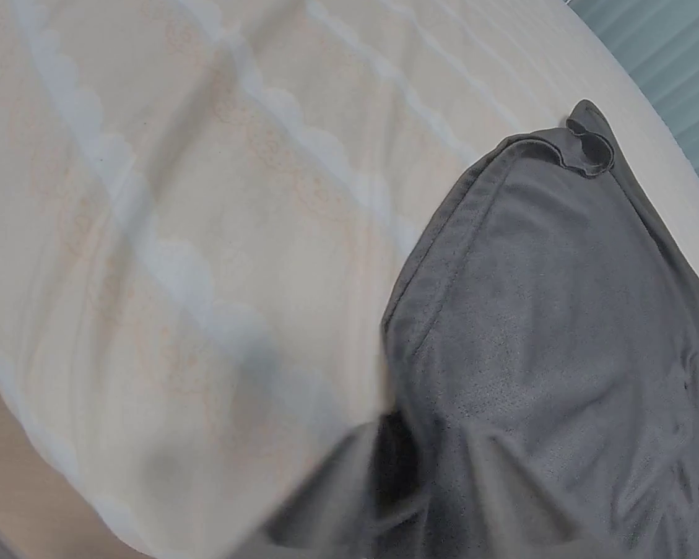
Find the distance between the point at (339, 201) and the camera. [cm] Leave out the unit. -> 12.7
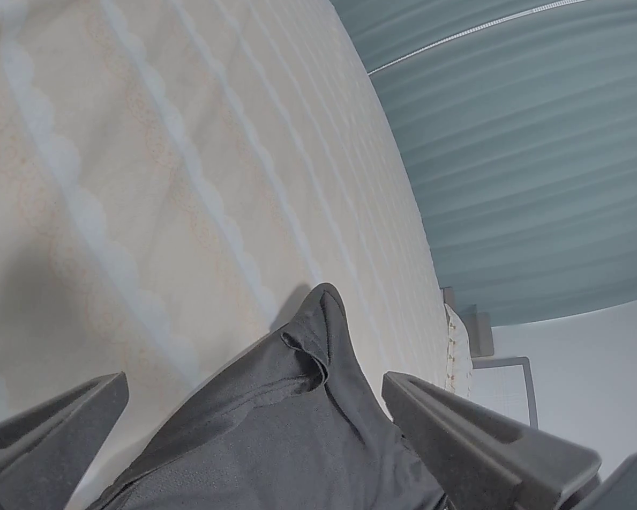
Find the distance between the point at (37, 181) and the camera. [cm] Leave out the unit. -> 7.3
